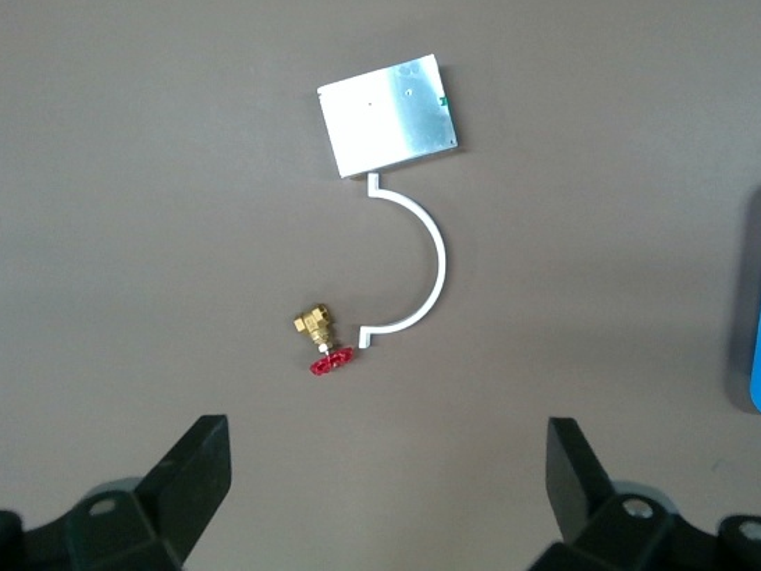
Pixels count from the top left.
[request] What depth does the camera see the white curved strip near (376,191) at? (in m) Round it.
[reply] Roughly 0.60 m.
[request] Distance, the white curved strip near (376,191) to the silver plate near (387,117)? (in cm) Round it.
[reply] I get 8 cm.
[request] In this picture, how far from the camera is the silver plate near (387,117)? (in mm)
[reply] About 572 mm.
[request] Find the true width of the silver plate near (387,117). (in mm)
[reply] About 132 mm across.
